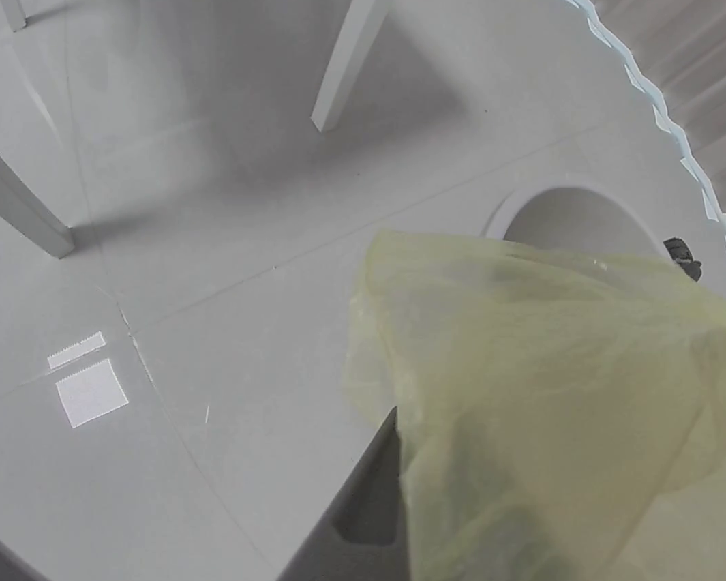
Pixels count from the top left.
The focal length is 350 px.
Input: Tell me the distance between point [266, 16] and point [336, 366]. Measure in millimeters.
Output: I get 510 mm.
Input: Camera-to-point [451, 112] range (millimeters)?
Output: 507 mm or so.
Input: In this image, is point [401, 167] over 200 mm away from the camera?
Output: Yes.
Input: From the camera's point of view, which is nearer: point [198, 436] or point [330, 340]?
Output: Point [198, 436].
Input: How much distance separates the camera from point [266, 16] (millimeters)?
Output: 436 mm from the camera.
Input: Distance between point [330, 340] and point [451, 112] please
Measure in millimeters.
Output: It's about 400 mm.
